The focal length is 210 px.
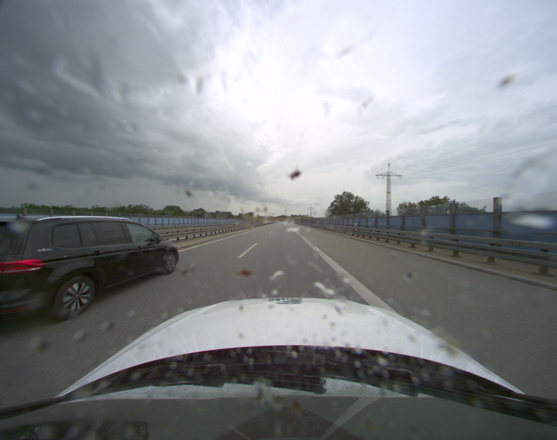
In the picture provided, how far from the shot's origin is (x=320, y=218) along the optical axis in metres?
45.6

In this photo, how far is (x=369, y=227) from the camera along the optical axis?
63.0 ft

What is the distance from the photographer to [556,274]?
17.0 feet

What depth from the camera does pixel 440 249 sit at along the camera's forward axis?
974 centimetres

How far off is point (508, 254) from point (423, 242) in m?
3.52

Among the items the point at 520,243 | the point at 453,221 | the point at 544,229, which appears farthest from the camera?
the point at 453,221

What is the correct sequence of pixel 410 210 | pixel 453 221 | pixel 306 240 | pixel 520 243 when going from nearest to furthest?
pixel 520 243 < pixel 453 221 < pixel 306 240 < pixel 410 210

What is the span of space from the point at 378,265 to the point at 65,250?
301 inches

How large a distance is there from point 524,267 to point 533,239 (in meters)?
1.16

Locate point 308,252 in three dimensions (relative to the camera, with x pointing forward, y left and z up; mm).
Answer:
(9888, -1228, -1592)

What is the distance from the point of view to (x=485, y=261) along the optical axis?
6852mm

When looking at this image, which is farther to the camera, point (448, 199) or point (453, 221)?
point (448, 199)

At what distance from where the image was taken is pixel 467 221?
8.90 m

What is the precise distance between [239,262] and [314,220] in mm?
46779

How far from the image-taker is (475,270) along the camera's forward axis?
6145mm

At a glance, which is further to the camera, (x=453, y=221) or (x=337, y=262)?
(x=453, y=221)

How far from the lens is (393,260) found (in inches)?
306

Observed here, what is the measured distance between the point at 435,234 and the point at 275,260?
704 cm

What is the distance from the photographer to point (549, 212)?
612 centimetres

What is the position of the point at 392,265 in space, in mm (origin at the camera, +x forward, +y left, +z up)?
(6872, -3642, -1521)

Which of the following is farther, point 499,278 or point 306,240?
point 306,240

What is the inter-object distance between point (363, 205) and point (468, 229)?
109ft

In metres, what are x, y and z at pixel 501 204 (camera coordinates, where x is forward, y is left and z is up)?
(7.50, -7.86, 0.51)
